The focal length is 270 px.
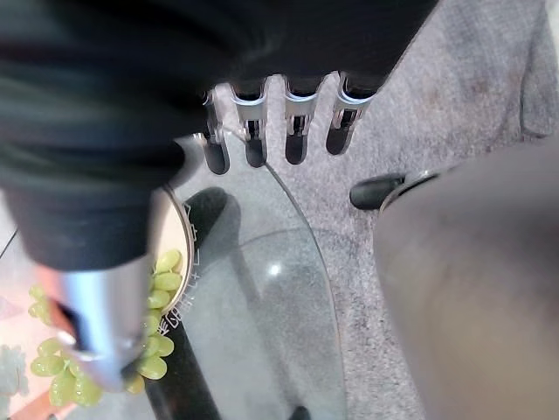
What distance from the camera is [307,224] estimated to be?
26.96 inches

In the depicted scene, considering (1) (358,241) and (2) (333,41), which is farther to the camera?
(1) (358,241)

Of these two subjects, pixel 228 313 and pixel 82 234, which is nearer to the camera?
pixel 82 234

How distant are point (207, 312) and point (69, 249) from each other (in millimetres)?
778

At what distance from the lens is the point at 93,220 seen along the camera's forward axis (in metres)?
0.063

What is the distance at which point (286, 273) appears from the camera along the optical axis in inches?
28.19

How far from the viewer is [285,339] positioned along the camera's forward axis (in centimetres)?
74.1

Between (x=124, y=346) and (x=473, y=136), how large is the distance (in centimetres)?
69.7

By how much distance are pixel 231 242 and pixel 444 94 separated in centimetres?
58.5

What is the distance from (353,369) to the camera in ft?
2.280

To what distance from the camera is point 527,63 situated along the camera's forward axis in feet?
1.732

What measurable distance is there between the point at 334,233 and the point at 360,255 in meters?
0.077

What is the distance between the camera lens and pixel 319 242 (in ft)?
2.232

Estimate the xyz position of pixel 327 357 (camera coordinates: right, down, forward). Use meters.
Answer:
(0.156, 0.342, 0.712)

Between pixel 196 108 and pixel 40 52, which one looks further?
pixel 196 108

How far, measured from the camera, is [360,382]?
69.4 cm

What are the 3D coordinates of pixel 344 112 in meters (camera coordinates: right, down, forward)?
(0.040, -0.057, 0.142)
